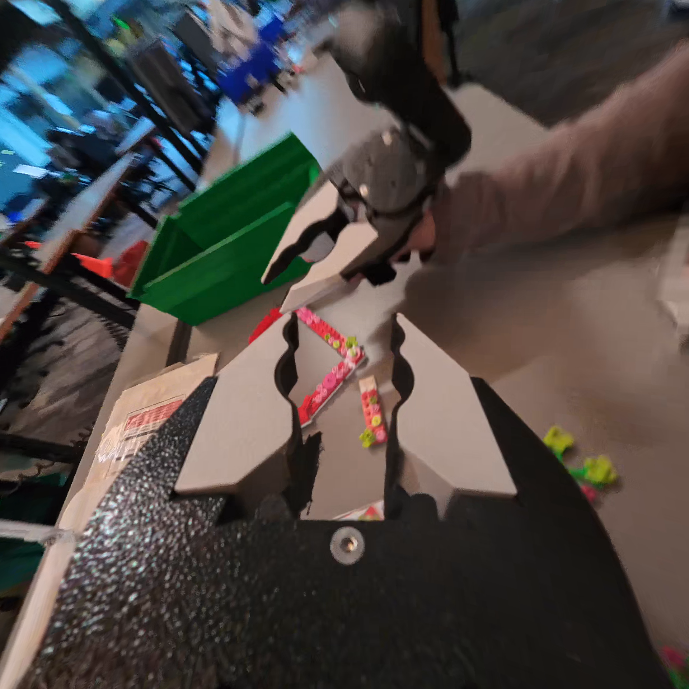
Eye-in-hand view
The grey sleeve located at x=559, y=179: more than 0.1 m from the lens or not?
Yes.
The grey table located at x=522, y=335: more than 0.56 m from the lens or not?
No.
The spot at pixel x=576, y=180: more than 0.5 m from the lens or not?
No.
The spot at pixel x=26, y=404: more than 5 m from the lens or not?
No.
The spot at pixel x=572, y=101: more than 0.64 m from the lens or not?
Yes.
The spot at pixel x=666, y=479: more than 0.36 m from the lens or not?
No.
